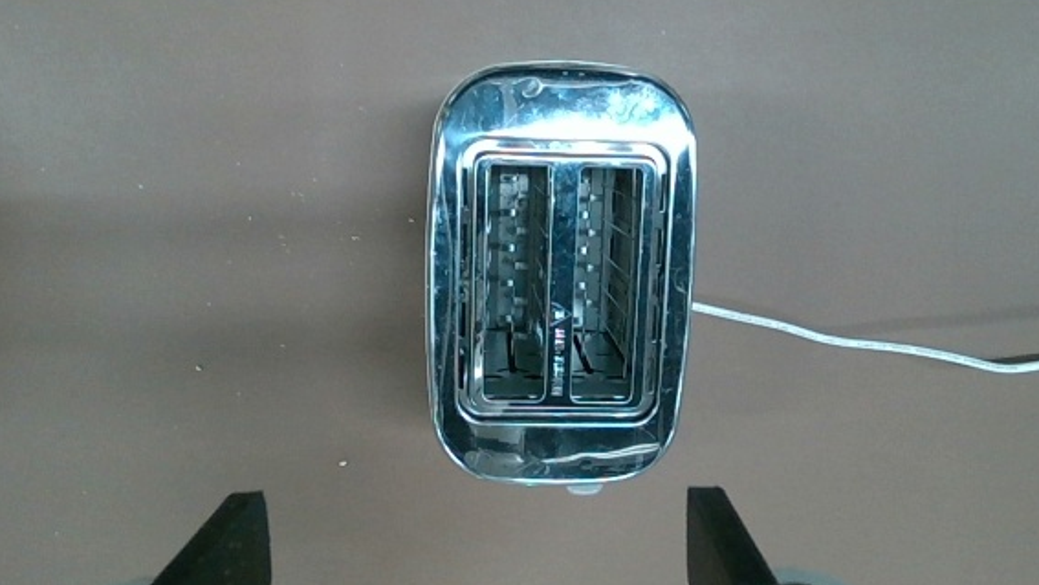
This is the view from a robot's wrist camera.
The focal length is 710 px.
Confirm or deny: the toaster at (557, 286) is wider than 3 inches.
Yes

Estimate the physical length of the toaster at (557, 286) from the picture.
Approx. 9.8 inches

